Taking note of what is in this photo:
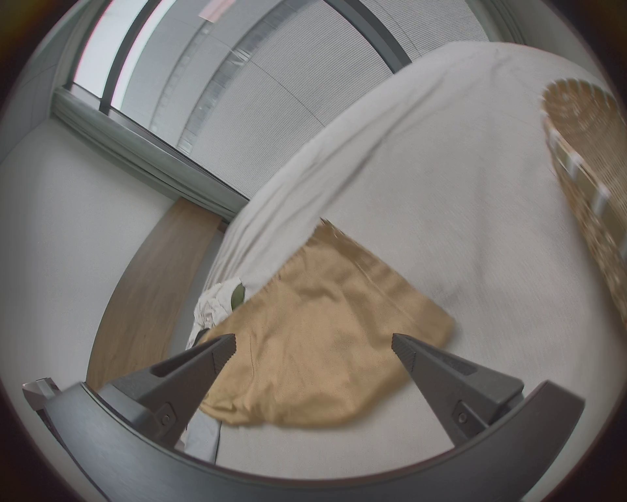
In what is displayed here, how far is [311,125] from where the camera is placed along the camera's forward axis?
889 millimetres

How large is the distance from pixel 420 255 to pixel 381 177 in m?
0.161

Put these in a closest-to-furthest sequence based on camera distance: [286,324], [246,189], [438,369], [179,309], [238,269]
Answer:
1. [438,369]
2. [286,324]
3. [238,269]
4. [179,309]
5. [246,189]

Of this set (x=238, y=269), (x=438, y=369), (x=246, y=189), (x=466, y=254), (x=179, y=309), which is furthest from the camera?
(x=246, y=189)

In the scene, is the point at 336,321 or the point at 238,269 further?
the point at 238,269

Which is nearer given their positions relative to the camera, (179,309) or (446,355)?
(446,355)

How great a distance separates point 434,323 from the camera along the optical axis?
110 mm

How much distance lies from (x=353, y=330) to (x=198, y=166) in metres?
1.450

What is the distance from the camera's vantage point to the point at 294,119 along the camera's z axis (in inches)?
33.92

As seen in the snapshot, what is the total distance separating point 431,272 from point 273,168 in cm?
119.4

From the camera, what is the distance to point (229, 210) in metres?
1.221

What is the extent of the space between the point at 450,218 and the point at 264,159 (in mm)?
1180

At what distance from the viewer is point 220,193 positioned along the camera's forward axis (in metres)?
1.111

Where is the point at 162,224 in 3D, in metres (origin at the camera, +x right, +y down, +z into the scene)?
(-1.015, -0.182, 0.899)

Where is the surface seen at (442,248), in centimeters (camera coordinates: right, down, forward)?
(12.6, -0.2, 13.9)

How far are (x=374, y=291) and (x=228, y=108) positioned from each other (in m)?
1.258

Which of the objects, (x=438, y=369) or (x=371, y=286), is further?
(x=371, y=286)

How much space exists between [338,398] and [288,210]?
437mm

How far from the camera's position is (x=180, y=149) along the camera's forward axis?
0.940m

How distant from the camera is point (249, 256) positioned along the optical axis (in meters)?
0.537

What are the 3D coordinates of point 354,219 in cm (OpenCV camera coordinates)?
(6.4, -4.9, 25.5)

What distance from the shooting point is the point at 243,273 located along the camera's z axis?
504 mm

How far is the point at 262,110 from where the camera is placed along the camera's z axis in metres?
0.817
